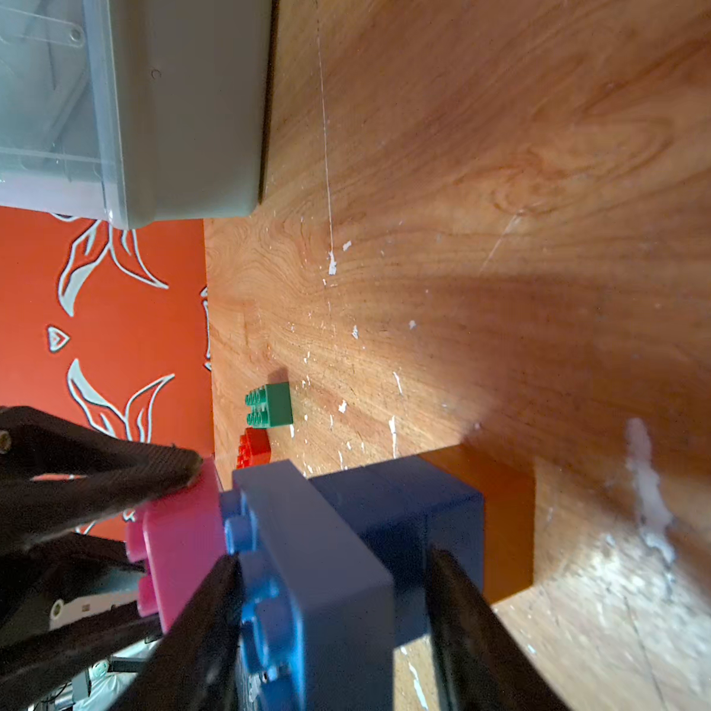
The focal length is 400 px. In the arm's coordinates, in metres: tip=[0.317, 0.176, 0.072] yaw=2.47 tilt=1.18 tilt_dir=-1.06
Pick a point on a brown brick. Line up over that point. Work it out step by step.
Brown brick: pixel (507, 524)
Spot straight below the gripper: (475, 533)
Gap right in the picture: about 0.005 m
Gap up in the picture: about 0.003 m
Picture right, in the arm's axes = (cos(yaw), sin(yaw)) = (cos(2.47), sin(2.47)) = (-0.783, 0.622)
Picture up, in the arm's axes = (-sin(yaw), cos(yaw)) = (-0.622, -0.783)
Move = gap right * picture right + gap up * picture up = 0.005 * (-0.783, 0.622) + 0.003 * (-0.622, -0.783) = (-0.006, 0.001) m
Target = tip + move = (0.317, 0.176) + (-0.006, 0.001) = (0.311, 0.177) m
Length of the move = sqrt((-0.006)^2 + 0.001^2) = 0.006 m
Lined up before the move (within 0.02 m)? 0.006 < 0.02, so yes
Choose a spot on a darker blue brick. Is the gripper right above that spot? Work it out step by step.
Darker blue brick: pixel (398, 511)
Spot straight below the gripper: (475, 533)
Gap right in the picture: about 0.001 m
Gap up in the picture: about 0.011 m
Picture right, in the arm's axes = (cos(yaw), sin(yaw)) = (cos(2.47), sin(2.47)) = (-0.783, 0.622)
Picture up, in the arm's axes = (-sin(yaw), cos(yaw)) = (-0.622, -0.783)
Move = gap right * picture right + gap up * picture up = 0.001 * (-0.783, 0.622) + 0.011 * (-0.622, -0.783) = (-0.008, -0.008) m
Target = tip + move = (0.317, 0.176) + (-0.008, -0.008) = (0.309, 0.168) m
Length of the move = sqrt((-0.008)^2 + (-0.008)^2) = 0.011 m
Lined up (within 0.02 m)? 0.011 < 0.02, so yes
